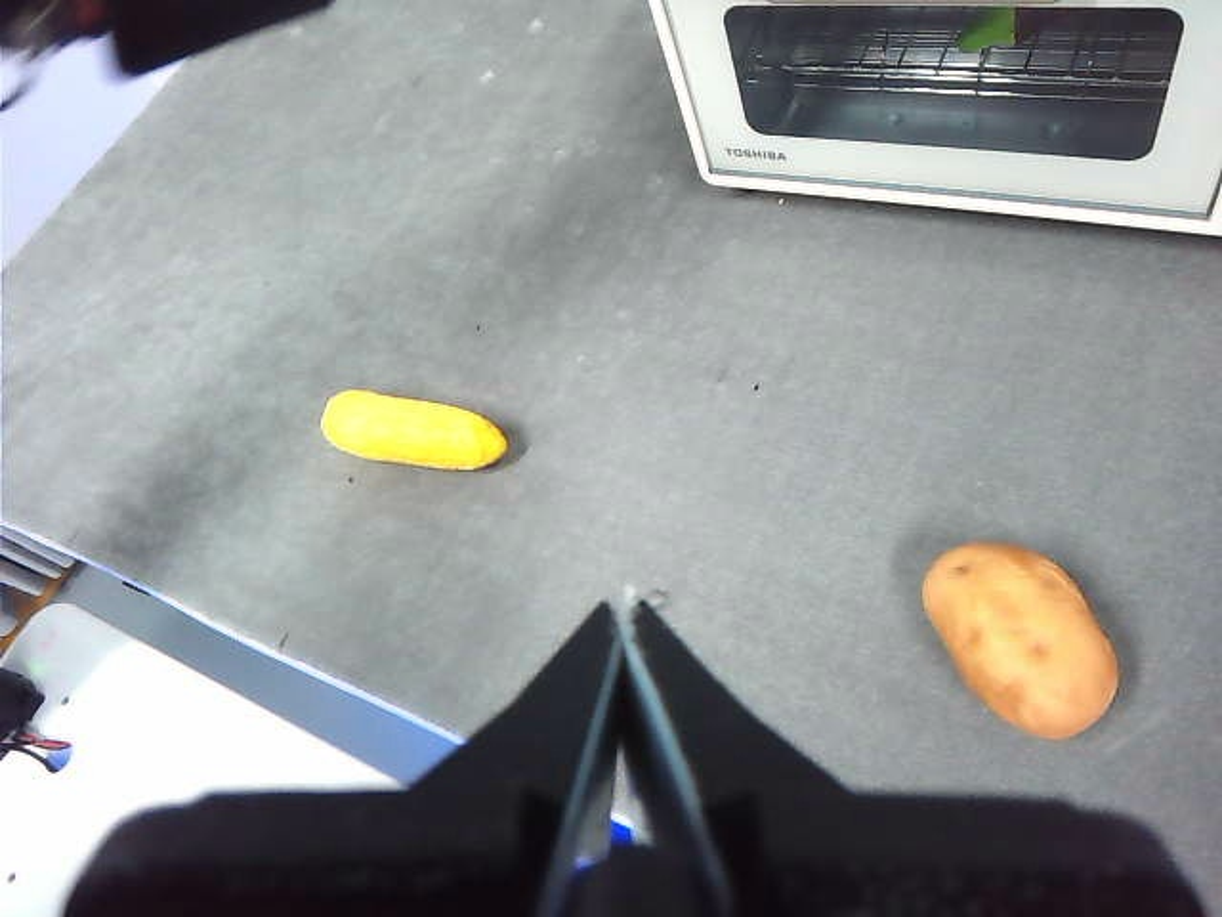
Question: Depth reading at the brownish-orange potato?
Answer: 36.0cm

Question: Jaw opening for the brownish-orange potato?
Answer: 6.0cm

